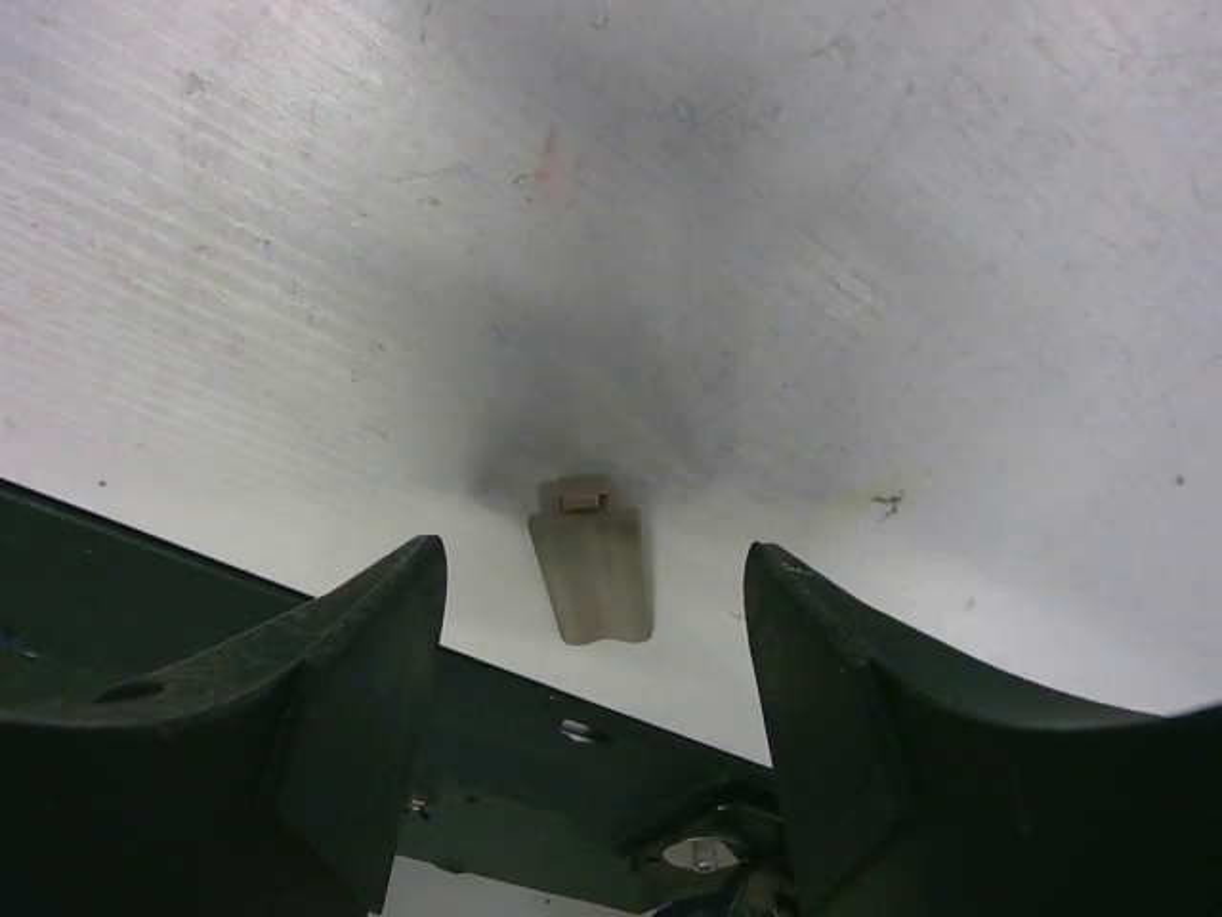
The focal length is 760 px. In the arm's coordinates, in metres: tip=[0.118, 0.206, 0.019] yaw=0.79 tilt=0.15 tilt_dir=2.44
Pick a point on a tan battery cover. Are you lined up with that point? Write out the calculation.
Tan battery cover: at (592, 568)
Going straight down, the gripper lands at: (593, 503)
Gap right in the image ≈ 0.000 m
Gap up in the image ≈ -0.020 m
Image right, in the arm's axes = (cos(yaw), sin(yaw)) = (cos(0.79), sin(0.79)) = (0.704, 0.710)
Image up, in the arm's axes = (-sin(yaw), cos(yaw)) = (-0.710, 0.704)
Move = gap right * image right + gap up * image up = 0.000 * (0.704, 0.710) + (-0.020) * (-0.710, 0.704) = (0.014, -0.014) m
Target = tip + move = (0.118, 0.206) + (0.014, -0.014) = (0.132, 0.192) m
Length of the move = sqrt(0.014^2 + (-0.014)^2) = 0.01980 m
Lined up (within 0.02 m)? 0.01980 < 0.02, so yes
